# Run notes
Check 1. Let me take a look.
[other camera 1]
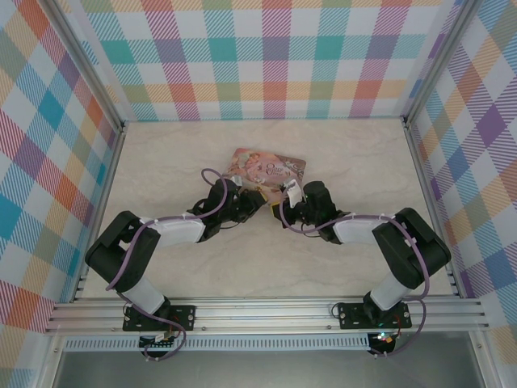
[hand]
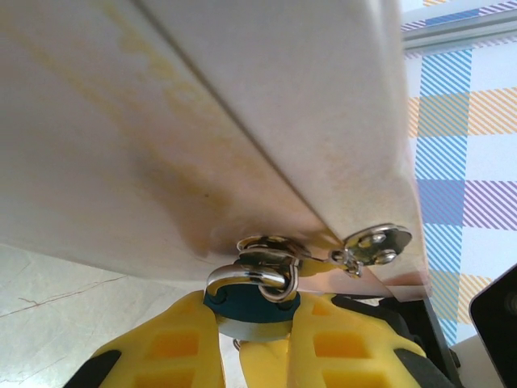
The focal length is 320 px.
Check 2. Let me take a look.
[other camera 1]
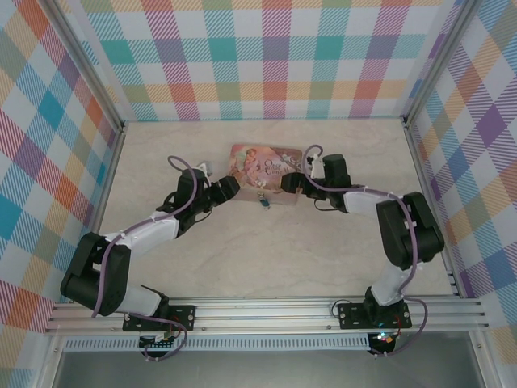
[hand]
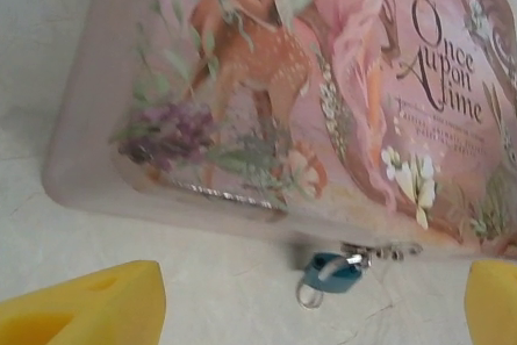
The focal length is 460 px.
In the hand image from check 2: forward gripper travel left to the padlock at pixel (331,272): 9.4 cm
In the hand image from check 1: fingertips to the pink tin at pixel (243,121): Left 0.2 cm / up 6.1 cm / back 1.9 cm
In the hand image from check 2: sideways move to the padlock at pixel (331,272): Right 0.9 cm
